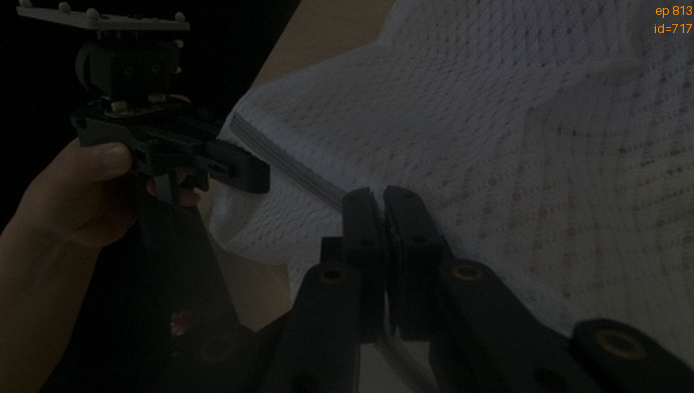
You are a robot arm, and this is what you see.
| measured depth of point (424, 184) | 4.3 inches |
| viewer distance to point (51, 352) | 11.0 inches |
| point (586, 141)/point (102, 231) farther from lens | point (102, 231) |
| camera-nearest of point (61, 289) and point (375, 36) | point (61, 289) |
